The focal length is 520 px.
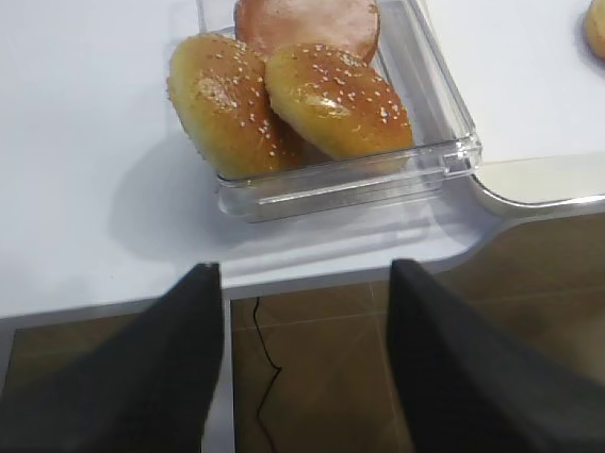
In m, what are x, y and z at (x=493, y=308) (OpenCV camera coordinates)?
(0.419, 0.180, 1.166)

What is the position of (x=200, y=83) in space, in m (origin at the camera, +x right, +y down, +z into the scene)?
(-0.048, -0.068, 0.245)

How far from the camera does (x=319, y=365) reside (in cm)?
111.3

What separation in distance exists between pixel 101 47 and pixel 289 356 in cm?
85.1

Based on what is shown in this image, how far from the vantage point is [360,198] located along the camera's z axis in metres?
0.269

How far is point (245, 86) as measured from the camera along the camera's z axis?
0.257 meters

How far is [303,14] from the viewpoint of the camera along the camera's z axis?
1.108 feet

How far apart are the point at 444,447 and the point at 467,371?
18mm

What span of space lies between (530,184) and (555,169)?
0.073ft

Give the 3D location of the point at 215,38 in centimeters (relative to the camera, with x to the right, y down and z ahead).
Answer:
(-4.5, -9.7, 26.5)

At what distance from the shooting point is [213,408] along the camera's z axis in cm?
106.2

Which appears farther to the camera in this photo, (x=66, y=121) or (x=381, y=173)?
(x=66, y=121)

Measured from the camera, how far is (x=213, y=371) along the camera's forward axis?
0.113 m

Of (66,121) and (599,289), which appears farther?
(599,289)

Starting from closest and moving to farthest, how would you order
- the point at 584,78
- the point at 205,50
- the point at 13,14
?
the point at 205,50, the point at 584,78, the point at 13,14

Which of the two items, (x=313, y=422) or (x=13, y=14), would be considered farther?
(x=313, y=422)

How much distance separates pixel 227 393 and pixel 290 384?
12.9 centimetres

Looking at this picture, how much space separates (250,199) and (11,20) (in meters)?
0.304

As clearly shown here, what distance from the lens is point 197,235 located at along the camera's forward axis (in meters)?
0.301

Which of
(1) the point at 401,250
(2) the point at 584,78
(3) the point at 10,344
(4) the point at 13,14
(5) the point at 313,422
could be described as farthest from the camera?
(3) the point at 10,344

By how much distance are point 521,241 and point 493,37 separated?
974 millimetres

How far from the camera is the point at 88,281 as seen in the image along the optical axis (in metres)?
0.291

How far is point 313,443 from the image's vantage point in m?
1.038
